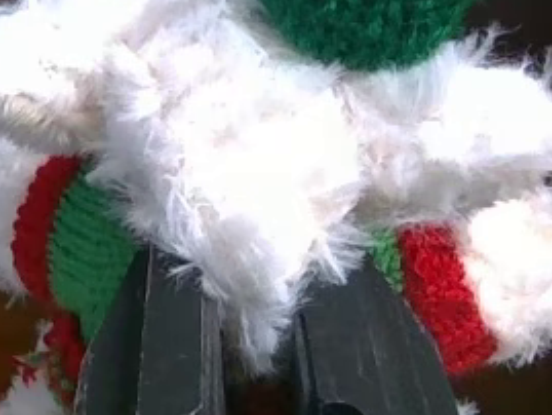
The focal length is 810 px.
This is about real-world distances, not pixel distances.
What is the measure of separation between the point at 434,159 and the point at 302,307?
0.03 meters

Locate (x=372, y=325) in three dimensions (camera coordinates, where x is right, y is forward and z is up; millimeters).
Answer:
(9, 83, -12)

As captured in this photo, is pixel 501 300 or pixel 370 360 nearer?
pixel 370 360

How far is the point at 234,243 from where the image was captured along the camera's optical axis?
8.3 cm

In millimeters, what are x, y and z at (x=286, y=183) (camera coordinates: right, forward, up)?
(1, 88, 3)

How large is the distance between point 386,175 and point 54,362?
0.07 metres

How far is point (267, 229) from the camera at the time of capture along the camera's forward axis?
0.08 metres

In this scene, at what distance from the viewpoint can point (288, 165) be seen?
8.9 cm

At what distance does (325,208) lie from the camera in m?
0.09

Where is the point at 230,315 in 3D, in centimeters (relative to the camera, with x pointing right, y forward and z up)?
(-0.5, 8.4, -1.1)

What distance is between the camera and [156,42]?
0.10 meters

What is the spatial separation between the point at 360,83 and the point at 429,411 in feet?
0.13

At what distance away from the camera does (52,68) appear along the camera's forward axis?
0.10m

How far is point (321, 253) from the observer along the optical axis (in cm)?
8.9

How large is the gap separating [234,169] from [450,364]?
4.7 cm

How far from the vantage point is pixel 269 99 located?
9.1 cm

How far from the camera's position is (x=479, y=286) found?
0.11m

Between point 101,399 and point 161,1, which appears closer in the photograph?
point 101,399

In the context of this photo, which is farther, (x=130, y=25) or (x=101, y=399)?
(x=130, y=25)

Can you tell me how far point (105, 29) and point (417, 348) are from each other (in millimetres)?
55
